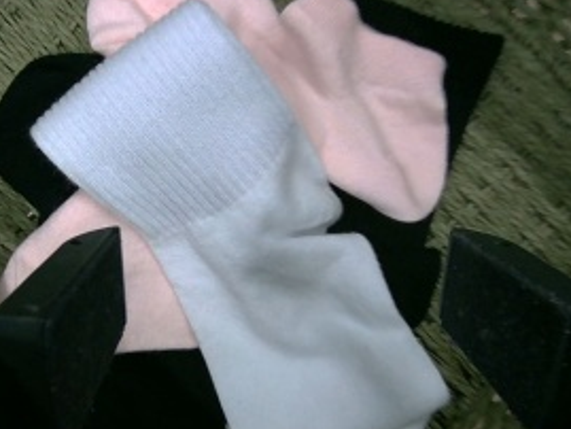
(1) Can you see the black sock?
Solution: yes
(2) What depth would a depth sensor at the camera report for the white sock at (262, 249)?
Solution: 0.163 m
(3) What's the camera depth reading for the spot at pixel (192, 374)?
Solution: 0.184 m
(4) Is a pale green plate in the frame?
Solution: no
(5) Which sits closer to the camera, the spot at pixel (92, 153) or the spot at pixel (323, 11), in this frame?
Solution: the spot at pixel (92, 153)
